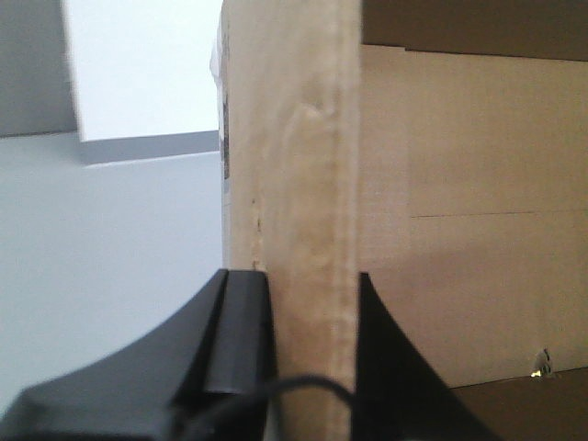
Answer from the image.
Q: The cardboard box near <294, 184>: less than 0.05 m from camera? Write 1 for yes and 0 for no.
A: 0
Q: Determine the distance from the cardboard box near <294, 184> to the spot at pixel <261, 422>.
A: 0.045 m
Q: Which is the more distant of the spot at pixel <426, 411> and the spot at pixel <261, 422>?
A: the spot at pixel <261, 422>
